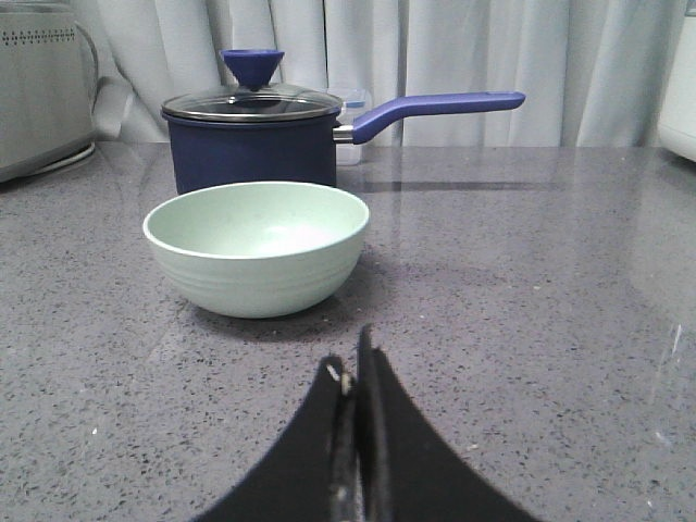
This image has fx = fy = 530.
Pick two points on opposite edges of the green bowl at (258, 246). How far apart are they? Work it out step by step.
True size ≈ 11.5 cm
Edges: (152, 250), (361, 250)
Size in pixels = 361 - 152 = 209 px
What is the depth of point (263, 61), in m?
0.480
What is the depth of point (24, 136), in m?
0.573
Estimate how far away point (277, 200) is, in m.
0.390
